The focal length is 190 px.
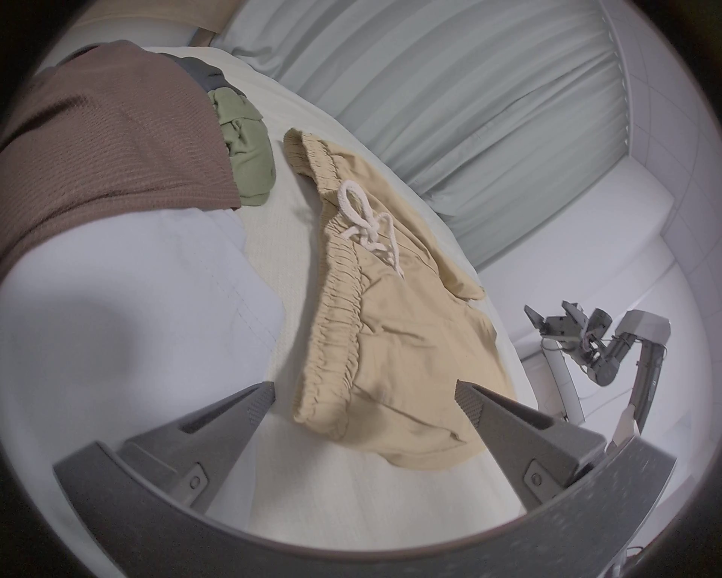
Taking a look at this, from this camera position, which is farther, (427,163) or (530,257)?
(530,257)

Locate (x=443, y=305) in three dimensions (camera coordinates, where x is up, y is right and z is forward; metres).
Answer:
(-0.023, 0.115, 0.260)

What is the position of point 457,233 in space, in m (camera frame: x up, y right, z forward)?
(0.492, 0.851, 1.578)

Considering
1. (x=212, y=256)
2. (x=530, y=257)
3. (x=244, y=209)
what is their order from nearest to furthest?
1. (x=212, y=256)
2. (x=244, y=209)
3. (x=530, y=257)

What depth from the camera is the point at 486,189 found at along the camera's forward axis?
1215 mm

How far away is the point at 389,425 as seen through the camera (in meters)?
0.099

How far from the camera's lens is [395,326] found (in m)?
0.142

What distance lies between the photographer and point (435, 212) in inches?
54.91

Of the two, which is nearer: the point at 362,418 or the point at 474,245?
the point at 362,418

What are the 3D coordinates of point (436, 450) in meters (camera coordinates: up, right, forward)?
(-0.119, 0.056, 0.112)

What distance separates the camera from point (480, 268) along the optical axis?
1.987 meters

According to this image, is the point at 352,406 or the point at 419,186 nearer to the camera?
the point at 352,406

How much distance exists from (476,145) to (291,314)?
56.85 inches

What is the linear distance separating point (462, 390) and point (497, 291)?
2292mm

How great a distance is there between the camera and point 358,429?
0.298ft

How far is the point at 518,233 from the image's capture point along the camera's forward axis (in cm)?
159.6

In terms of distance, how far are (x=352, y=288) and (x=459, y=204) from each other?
1.547 m

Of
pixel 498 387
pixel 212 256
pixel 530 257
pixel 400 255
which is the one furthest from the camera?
pixel 530 257

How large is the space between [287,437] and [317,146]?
0.848 ft

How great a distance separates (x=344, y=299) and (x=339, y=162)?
6.49 inches

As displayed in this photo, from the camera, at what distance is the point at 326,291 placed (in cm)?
12.3

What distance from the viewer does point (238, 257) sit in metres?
0.082

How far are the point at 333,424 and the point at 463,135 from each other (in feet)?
4.838
